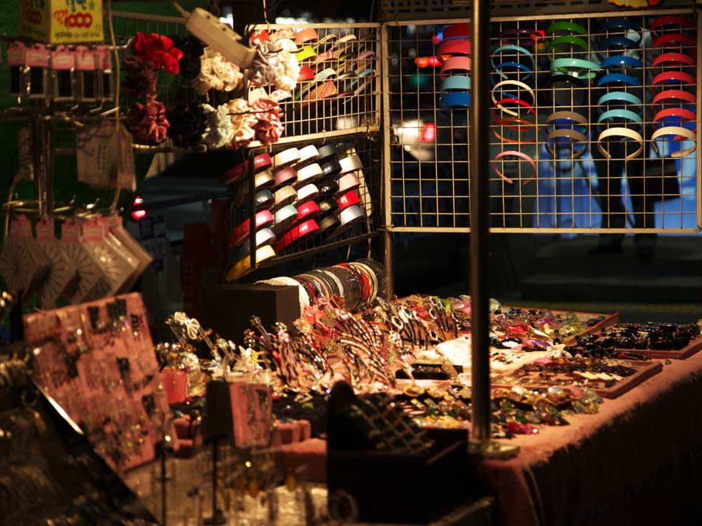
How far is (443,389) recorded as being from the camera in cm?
380

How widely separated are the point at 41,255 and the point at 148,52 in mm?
729

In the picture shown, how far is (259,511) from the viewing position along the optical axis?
9.07ft

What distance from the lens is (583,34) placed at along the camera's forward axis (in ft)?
16.2

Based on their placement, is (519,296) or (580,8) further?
(519,296)

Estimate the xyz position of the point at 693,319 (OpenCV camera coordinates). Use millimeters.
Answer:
(2716, 453, 9583)

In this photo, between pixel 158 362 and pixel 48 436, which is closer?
pixel 48 436

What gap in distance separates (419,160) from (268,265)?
3.30 ft

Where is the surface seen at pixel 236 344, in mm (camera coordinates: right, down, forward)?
(-407, 289, 4257)

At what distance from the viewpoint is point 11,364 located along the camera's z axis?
2.71 meters

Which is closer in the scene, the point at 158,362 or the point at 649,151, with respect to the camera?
the point at 158,362

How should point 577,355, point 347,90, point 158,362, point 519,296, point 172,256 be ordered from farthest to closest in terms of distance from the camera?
point 519,296
point 172,256
point 347,90
point 577,355
point 158,362

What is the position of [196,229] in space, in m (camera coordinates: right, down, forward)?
(-0.98, -0.21, 7.56)

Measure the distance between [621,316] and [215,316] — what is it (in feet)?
20.7

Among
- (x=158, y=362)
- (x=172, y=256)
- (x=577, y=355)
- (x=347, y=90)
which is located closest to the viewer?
(x=158, y=362)

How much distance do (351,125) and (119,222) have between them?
2.27 m

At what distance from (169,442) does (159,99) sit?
5.67ft

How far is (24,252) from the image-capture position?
3048 millimetres

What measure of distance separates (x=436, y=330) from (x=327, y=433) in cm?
198

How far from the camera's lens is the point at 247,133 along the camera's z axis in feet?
12.8

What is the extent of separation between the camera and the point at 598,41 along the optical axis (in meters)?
5.55

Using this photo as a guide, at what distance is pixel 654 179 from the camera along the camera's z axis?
11531 millimetres

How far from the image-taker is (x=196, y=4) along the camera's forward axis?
5027mm
